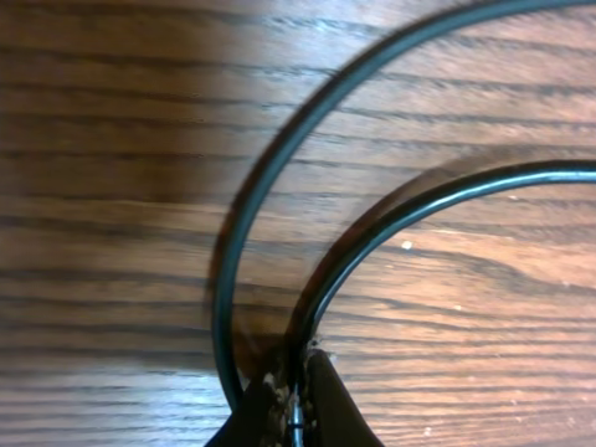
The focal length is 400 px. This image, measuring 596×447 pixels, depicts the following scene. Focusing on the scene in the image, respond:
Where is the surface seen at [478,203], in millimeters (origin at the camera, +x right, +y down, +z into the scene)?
(43, -5, 95)

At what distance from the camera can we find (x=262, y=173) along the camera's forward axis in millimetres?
79

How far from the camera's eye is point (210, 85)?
71 millimetres

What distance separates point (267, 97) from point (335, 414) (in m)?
0.055

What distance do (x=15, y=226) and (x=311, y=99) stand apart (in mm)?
58

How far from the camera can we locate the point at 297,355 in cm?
9.3

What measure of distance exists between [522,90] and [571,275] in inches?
2.26

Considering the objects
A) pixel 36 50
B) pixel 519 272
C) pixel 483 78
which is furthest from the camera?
pixel 519 272

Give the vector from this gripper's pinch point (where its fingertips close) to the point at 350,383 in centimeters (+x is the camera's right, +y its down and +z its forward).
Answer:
(1.4, 0.8, 1.0)

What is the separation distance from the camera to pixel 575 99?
0.298 feet

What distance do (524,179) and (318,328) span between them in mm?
60

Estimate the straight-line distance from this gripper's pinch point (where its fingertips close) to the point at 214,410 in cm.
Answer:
2.4

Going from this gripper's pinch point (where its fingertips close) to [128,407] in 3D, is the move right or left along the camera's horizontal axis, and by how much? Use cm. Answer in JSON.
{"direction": "left", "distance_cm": 3.9}

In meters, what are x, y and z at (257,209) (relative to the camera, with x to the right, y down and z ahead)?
(-0.008, -0.003, 0.082)

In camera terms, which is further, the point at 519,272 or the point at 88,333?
the point at 519,272

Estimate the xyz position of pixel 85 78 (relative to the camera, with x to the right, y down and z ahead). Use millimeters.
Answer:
(-35, -24, 66)

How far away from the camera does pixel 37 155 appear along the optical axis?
0.225 ft

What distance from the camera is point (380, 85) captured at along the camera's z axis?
0.079 meters

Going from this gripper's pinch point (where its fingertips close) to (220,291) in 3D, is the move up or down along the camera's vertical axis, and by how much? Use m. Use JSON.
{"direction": "up", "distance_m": 0.020}

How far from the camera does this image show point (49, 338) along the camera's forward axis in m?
0.081

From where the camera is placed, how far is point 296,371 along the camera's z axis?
0.304 ft

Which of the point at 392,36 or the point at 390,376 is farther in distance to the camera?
the point at 390,376

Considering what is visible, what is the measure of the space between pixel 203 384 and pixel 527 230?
0.290 feet

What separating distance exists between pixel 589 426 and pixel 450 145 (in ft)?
0.417

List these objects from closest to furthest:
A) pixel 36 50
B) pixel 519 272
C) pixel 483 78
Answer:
pixel 36 50, pixel 483 78, pixel 519 272

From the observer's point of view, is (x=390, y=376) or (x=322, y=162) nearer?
(x=322, y=162)

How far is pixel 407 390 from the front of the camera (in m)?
0.112
